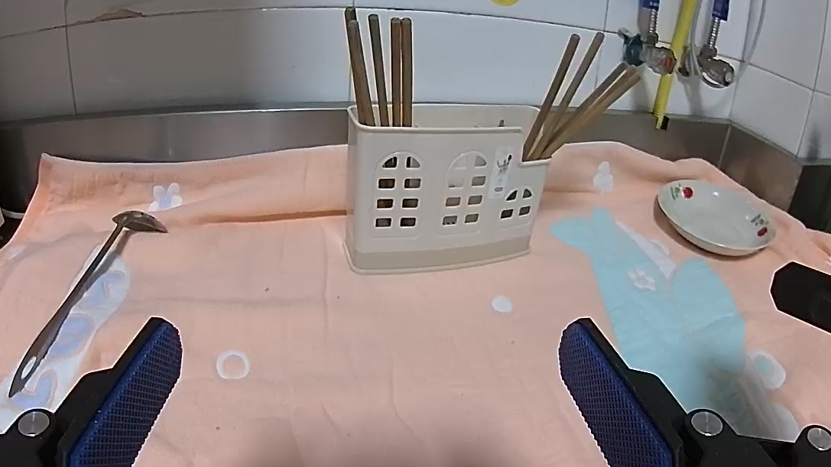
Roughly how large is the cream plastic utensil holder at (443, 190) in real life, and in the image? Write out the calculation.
Physical size: about 15.6 cm
Edge pixels: (446, 105), (446, 268)
Size in the image = 268 - 105 = 163 px
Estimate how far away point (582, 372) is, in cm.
9.1
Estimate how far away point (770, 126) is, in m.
0.549
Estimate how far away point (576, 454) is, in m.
0.254
